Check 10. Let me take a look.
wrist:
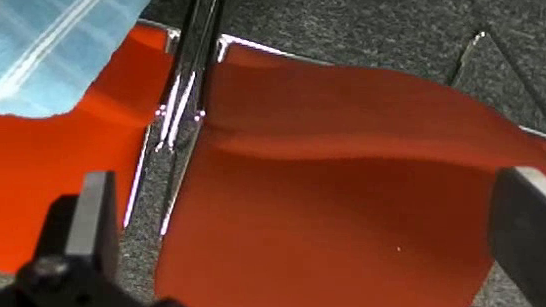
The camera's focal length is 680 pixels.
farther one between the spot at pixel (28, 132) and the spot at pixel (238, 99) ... The spot at pixel (28, 132).
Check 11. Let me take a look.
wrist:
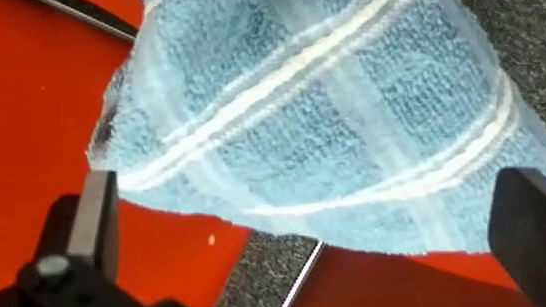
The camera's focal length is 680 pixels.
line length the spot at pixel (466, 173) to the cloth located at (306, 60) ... 0.07 metres.
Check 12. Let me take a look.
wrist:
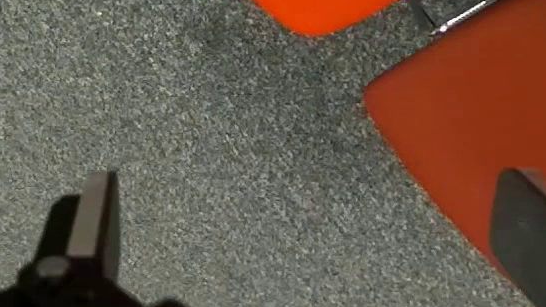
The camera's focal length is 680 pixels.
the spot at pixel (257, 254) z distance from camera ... 1.64 metres.
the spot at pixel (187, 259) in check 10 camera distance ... 0.97 metres.
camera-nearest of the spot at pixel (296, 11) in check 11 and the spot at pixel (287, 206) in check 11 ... The spot at pixel (296, 11) in check 11.
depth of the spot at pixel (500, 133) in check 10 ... 0.66 metres.
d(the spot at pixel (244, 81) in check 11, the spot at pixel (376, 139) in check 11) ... 0.05 metres.
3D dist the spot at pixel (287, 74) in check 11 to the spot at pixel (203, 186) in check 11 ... 0.04 metres.
